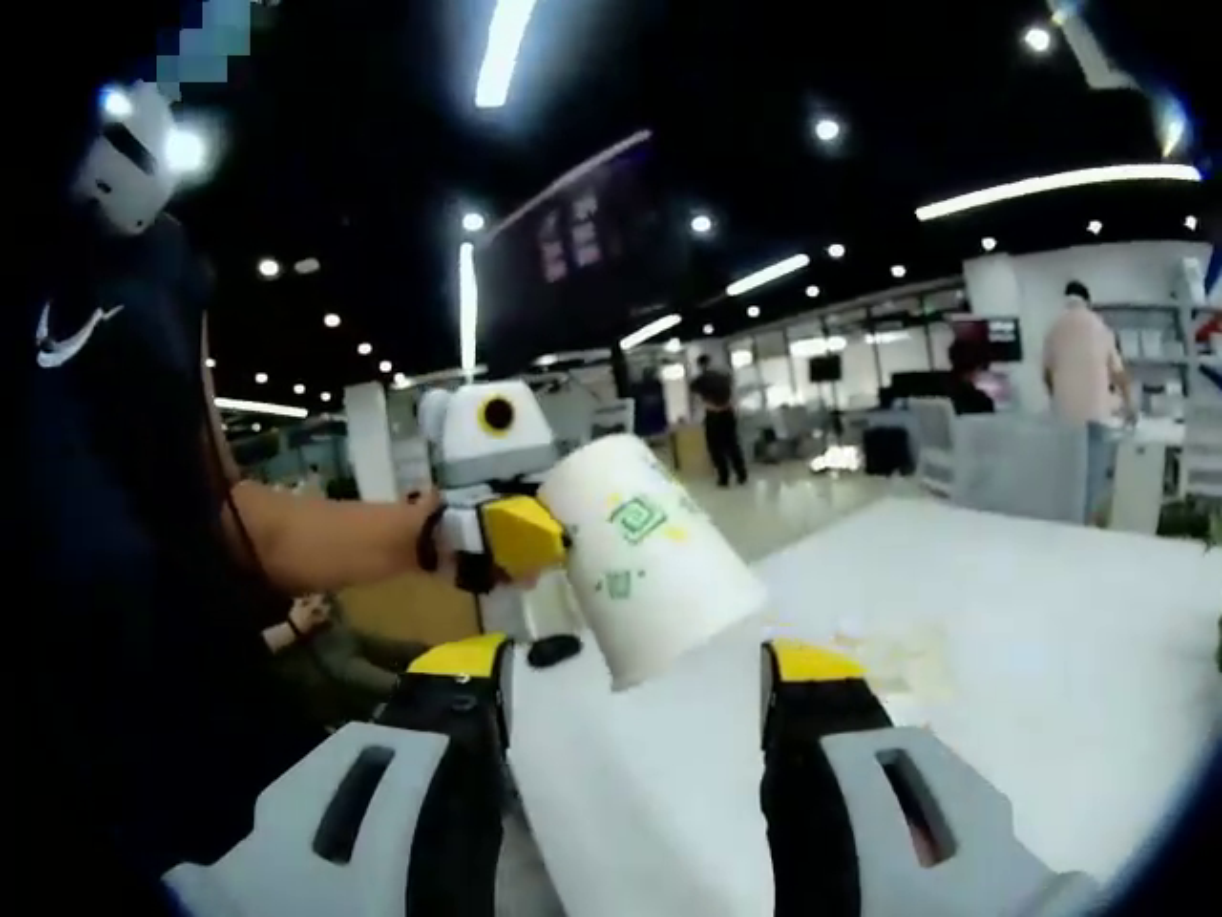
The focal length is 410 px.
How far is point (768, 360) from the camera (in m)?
5.48
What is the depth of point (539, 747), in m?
0.40
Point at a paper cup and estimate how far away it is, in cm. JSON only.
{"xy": [659, 581], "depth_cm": 12.6}
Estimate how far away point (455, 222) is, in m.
2.49
